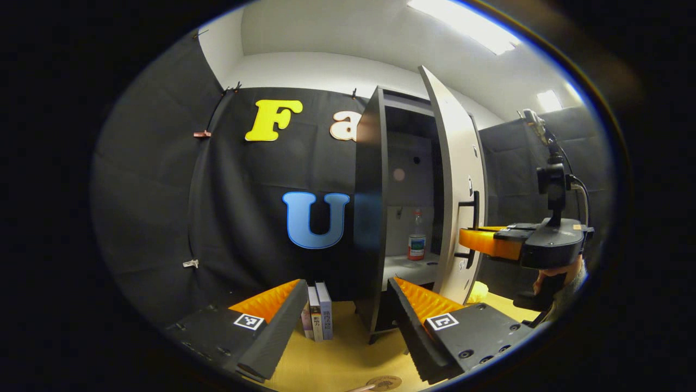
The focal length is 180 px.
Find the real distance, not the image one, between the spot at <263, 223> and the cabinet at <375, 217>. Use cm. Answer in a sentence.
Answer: As the crow flies, the spot at <263, 223> to the cabinet at <375, 217> is 56 cm.
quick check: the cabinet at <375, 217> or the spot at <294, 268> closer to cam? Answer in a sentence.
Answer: Checking the cabinet at <375, 217> against the spot at <294, 268>, the one with less depth is the cabinet at <375, 217>.
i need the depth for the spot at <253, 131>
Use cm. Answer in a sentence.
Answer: Measured from the camera, the spot at <253, 131> is 76 cm away.
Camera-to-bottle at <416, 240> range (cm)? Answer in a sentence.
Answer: The camera sees the bottle at <416, 240> at a depth of 55 cm.
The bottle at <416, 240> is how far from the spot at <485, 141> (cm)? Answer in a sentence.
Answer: Going straight from the spot at <485, 141> to the bottle at <416, 240> covers 131 cm.
